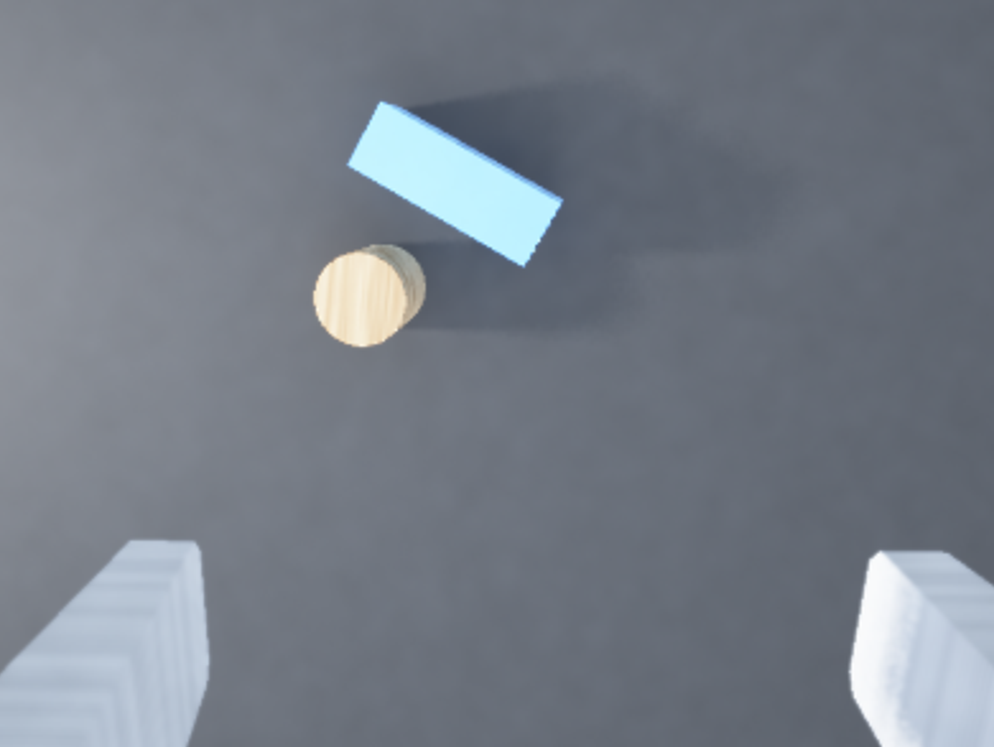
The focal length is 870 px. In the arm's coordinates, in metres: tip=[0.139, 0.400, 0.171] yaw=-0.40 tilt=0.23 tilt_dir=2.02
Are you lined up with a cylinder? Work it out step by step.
Cylinder: pixel (370, 294)
Going straight down, the gripper lands at: (573, 284)
Offset right in the image ≈ -0.074 m
Offset up in the image ≈ -0.001 m
Image right, in the arm's axes = (cos(yaw), sin(yaw)) = (cos(-0.40), sin(-0.40)) = (0.921, -0.389)
Image up, in the arm's axes = (-sin(yaw), cos(yaw)) = (0.389, 0.921)
Move = offset right × image right + offset up × image up = -0.074 × (0.921, -0.389) + (-0.001) × (0.389, 0.921) = (-0.069, 0.028) m
Target = tip + move = (0.139, 0.400) + (-0.069, 0.028) = (0.070, 0.428) m
Distance to move = √((-0.069)² + 0.028²) = 0.074 m
Lined up (within 0.02 m)? 0.074 ≥ 0.02, so no
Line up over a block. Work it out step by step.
Block: pixel (454, 182)
Going straight down, the gripper lands at: (573, 284)
Offset right in the image ≈ -0.043 m
Offset up in the image ≈ 0.040 m
Image right, in the arm's axes = (cos(yaw), sin(yaw)) = (cos(-0.40), sin(-0.40)) = (0.921, -0.389)
Image up, in the arm's axes = (-sin(yaw), cos(yaw)) = (0.389, 0.921)
Move = offset right × image right + offset up × image up = -0.043 × (0.921, -0.389) + 0.040 × (0.389, 0.921) = (-0.024, 0.054) m
Target = tip + move = (0.139, 0.400) + (-0.024, 0.054) = (0.115, 0.454) m
Distance to move = √((-0.024)² + 0.054²) = 0.059 m
Lined up before the move (within 0.02 m)? 0.059 ≥ 0.02, so no
